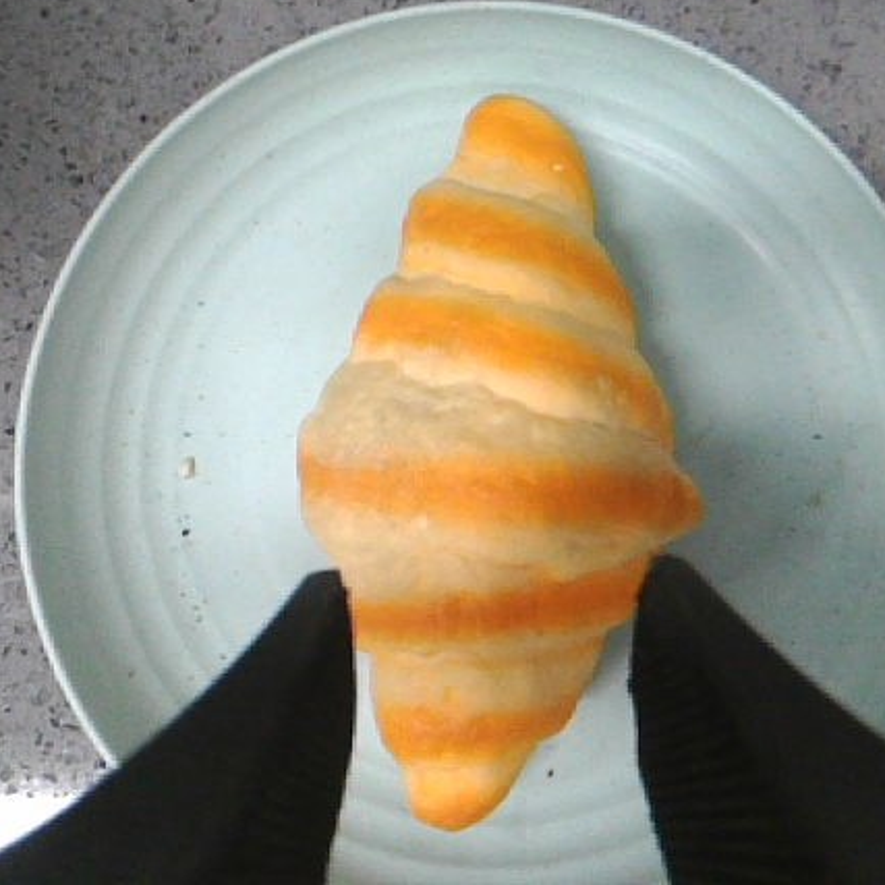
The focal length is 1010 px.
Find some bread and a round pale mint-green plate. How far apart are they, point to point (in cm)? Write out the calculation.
Bread: pixel (496, 490), depth ≈ 19.0 cm
Round pale mint-green plate: pixel (210, 293), depth ≈ 24.3 cm
Gap across the image ≈ 8.0 cm
Depth gap = 24.3 − 19.0 = 5.3 cm
Total distance = √(gap across the image² + depth gap²) = √(8.0² + 5.3²) = 9.6 cm
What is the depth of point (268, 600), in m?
0.232
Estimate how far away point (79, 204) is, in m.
0.251
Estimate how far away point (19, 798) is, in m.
0.224
